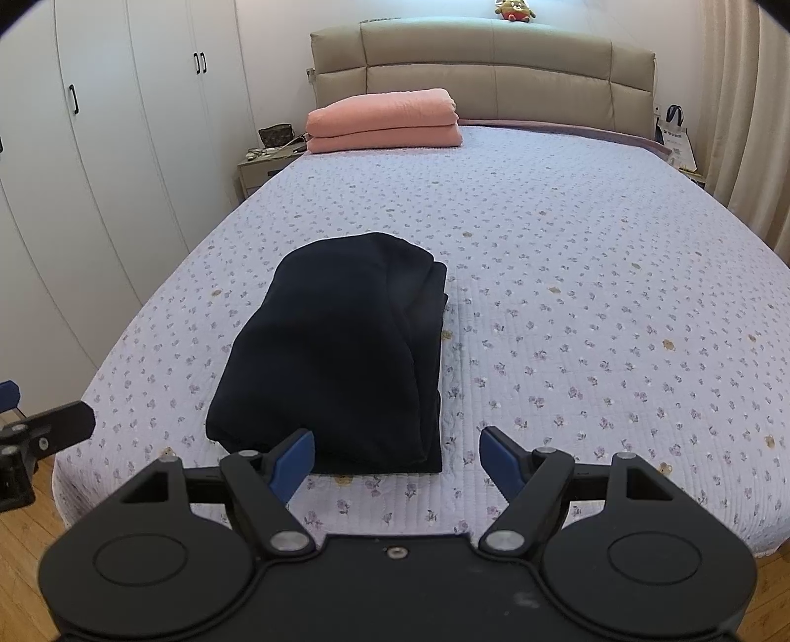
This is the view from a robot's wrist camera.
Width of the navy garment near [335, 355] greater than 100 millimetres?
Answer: yes
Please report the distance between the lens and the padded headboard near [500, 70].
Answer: about 143 centimetres
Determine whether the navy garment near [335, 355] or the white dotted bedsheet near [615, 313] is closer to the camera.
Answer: the navy garment
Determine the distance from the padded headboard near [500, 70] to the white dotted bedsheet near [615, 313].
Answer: about 164 centimetres
